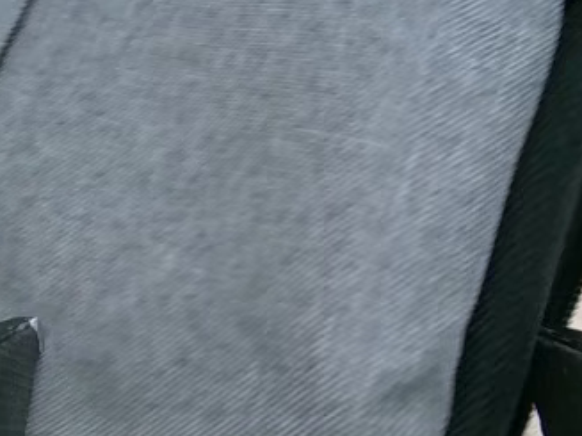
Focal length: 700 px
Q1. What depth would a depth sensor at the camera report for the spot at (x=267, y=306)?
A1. The distance between the lens and the spot at (x=267, y=306) is 9.3 cm.

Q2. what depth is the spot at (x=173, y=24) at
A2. The depth of the spot at (x=173, y=24) is 11.2 cm.

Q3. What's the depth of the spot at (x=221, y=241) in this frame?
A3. The distance from the camera to the spot at (x=221, y=241) is 9.9 cm.

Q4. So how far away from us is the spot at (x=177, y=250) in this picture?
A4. From the look of it, the spot at (x=177, y=250) is 10.0 cm from the camera.

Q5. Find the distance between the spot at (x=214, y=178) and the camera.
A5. The scene depth at the spot at (x=214, y=178) is 10.2 cm.

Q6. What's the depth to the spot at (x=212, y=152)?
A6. The spot at (x=212, y=152) lies at roughly 10.3 cm from the camera.

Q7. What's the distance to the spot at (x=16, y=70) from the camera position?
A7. From the lens, the spot at (x=16, y=70) is about 11.5 cm away.

